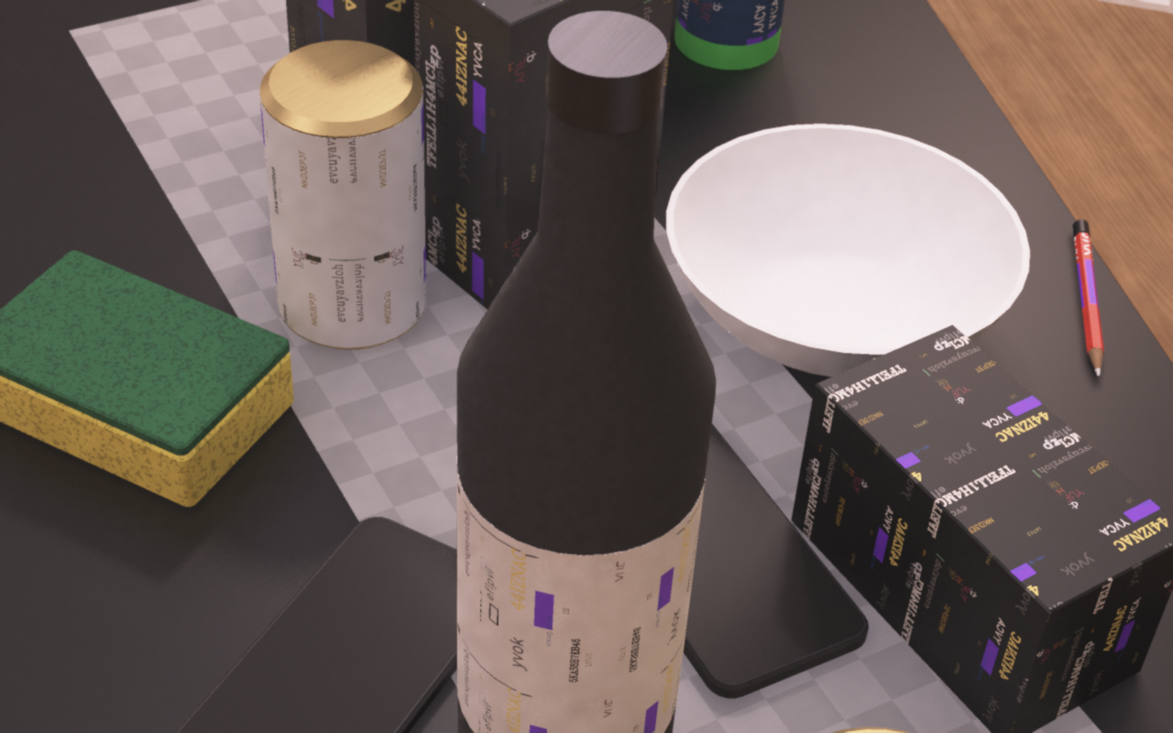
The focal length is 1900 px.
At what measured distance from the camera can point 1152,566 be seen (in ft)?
2.181

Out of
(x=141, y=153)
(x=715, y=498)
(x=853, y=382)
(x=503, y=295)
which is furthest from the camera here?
(x=141, y=153)

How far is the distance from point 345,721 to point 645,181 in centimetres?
27.2

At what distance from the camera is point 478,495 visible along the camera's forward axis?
21.97 inches

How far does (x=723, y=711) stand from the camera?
2.294 ft

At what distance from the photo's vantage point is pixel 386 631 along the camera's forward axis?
2.326ft

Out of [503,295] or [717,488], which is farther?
[717,488]

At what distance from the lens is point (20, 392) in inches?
30.19

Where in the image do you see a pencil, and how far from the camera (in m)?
(1089, 293), 0.873 m

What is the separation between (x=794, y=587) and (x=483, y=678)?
0.167 meters

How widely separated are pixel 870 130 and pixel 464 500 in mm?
389

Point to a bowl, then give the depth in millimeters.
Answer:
(843, 244), 893 millimeters

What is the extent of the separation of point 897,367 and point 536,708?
0.210m

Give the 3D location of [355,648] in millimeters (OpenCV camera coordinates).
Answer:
(-86, 104, 703)

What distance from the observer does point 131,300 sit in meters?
0.796

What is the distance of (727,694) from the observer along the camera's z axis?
2.298ft

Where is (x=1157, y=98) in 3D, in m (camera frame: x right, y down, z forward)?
(0.657, -0.308, 2.184)

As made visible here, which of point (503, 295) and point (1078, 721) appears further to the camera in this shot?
point (1078, 721)

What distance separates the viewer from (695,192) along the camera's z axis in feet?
2.826
